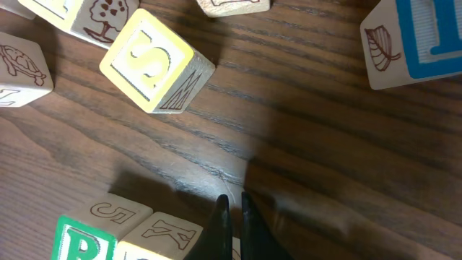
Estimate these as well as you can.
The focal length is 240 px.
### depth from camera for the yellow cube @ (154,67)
About 9cm.

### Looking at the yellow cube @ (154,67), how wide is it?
About 4cm.

